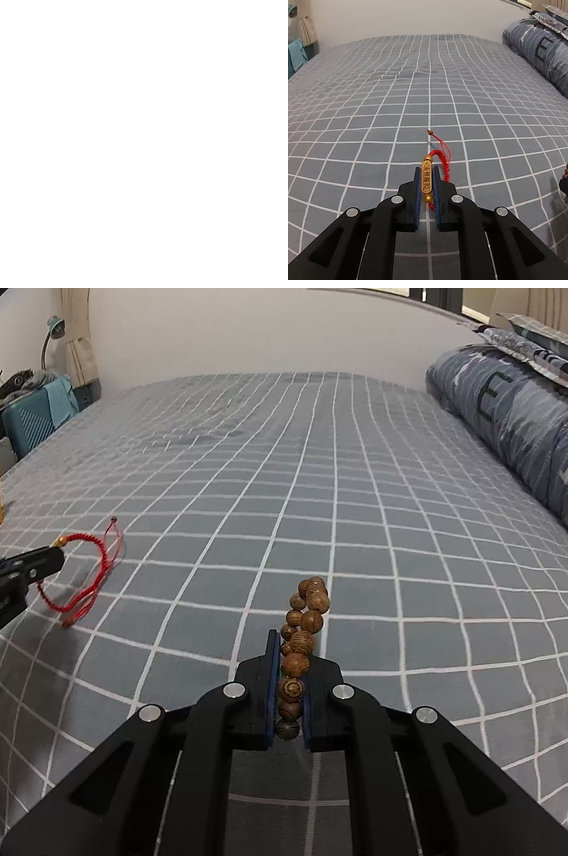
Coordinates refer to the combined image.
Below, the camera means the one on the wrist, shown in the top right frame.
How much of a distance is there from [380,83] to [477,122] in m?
0.292

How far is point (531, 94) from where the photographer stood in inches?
14.81

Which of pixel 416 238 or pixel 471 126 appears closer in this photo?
pixel 416 238

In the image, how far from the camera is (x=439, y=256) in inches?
4.03

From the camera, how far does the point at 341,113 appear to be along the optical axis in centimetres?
26.8

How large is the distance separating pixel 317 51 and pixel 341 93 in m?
0.978

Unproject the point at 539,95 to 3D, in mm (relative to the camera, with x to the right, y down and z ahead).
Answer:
(391, -154, 377)

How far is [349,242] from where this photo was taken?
4.2 centimetres

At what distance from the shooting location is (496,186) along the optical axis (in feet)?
0.514

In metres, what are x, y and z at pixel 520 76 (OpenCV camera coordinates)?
(0.403, -0.277, 0.491)

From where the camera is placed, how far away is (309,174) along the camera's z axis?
0.155 metres

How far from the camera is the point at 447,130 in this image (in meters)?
0.232

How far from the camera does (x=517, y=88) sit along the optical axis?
0.395m

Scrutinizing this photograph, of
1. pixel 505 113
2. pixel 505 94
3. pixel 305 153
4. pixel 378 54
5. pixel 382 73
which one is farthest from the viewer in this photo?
pixel 378 54

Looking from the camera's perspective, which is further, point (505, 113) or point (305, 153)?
point (505, 113)

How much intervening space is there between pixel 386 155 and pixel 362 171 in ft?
0.134

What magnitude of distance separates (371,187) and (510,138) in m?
0.223
